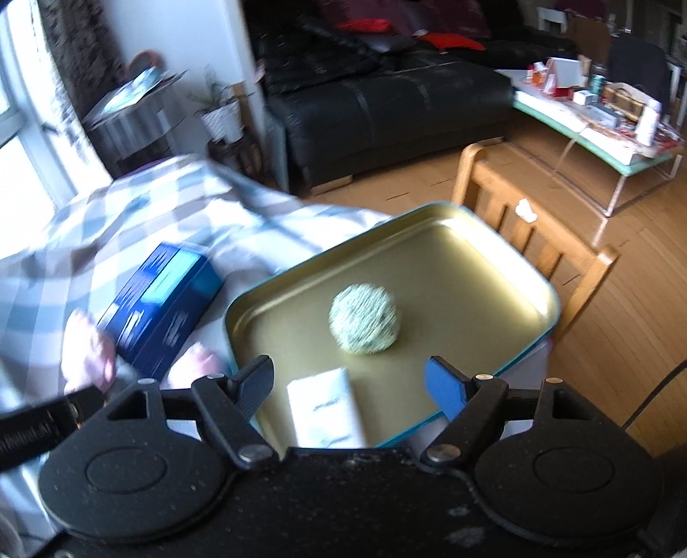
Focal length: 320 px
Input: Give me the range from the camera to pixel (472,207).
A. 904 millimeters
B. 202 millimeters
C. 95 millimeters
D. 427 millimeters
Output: D
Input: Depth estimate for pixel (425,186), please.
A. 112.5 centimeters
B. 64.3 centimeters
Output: A
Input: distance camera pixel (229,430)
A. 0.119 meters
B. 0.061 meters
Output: B
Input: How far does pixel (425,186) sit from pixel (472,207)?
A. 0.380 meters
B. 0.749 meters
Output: B
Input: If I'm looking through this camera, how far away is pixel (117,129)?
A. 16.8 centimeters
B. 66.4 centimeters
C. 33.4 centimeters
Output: B
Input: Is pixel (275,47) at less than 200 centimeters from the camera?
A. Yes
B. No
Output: A
